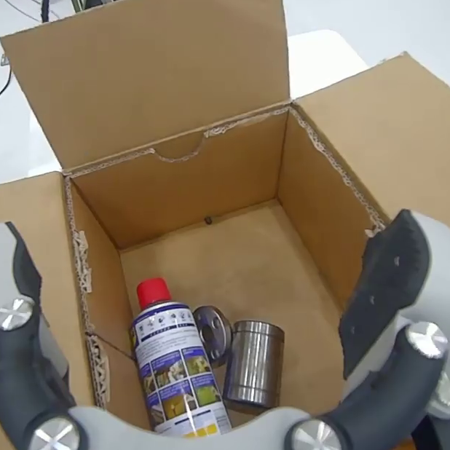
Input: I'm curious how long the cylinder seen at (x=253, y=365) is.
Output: 78 mm.
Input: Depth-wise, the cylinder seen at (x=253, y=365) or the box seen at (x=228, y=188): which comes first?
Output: The cylinder.
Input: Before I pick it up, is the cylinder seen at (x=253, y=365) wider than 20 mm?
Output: Yep.
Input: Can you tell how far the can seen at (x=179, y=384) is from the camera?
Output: 295 mm.
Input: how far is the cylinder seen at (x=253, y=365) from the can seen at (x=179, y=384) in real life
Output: 68 mm.
